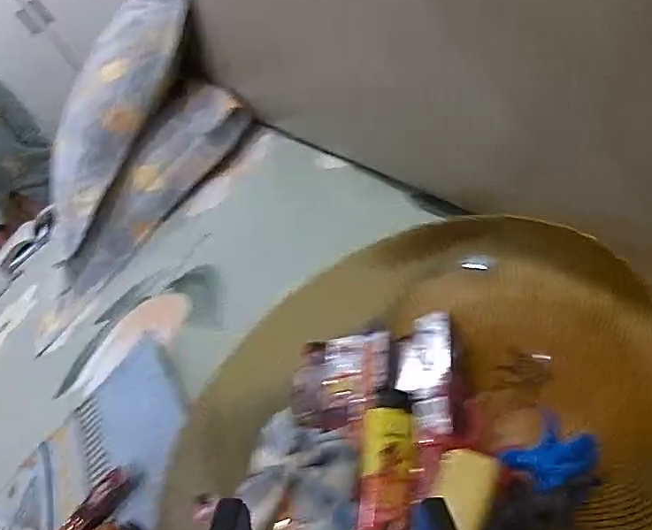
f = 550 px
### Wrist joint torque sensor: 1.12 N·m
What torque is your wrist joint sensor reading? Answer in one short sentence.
My wrist joint torque sensor reads 1.12 N·m.

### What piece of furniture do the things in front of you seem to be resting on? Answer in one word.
Bed

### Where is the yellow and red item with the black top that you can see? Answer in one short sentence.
It is in the gold-coloured bowl, among other small items.

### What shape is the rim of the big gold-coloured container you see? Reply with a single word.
Round

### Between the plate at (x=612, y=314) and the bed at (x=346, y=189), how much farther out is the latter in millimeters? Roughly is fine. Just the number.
291

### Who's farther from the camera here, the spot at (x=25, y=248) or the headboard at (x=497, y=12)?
spot at (x=25, y=248)

